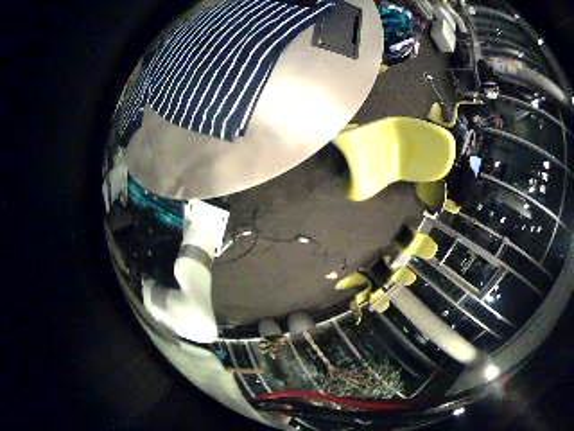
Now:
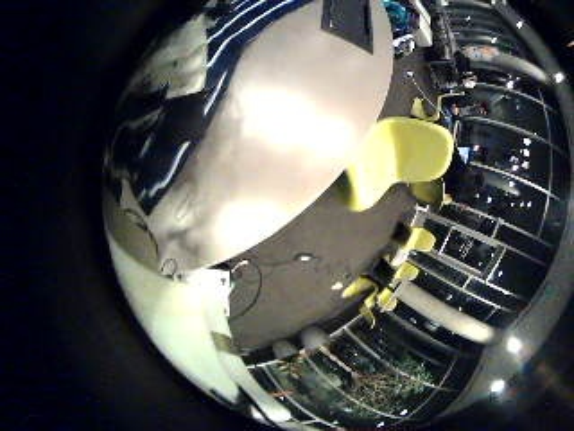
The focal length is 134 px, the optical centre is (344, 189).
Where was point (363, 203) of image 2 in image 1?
[360, 193]
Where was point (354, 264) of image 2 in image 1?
[352, 258]
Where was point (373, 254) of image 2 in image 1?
[374, 252]
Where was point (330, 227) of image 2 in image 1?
[333, 215]
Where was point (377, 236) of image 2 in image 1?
[380, 234]
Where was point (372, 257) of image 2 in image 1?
[371, 255]
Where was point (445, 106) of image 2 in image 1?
[462, 114]
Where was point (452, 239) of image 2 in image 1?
[456, 252]
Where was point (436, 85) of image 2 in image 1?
[458, 91]
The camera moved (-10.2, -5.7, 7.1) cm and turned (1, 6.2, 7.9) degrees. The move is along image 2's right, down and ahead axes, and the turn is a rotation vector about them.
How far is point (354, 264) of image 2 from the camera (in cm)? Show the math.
Same point in image 1: (352, 258)
Lens distortion: too large to triangulate
Depth ≈ 195.6 cm
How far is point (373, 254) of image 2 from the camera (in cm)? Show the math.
Same point in image 1: (374, 252)
Lens distortion: small
Corrected for the turn = (374, 252) rotated by (-1, -6.2, -7.9) degrees = (368, 250)
Parallax in x = 368 - 373 = -5 px, too small to triangulate
Depth ≈ 231.0 cm
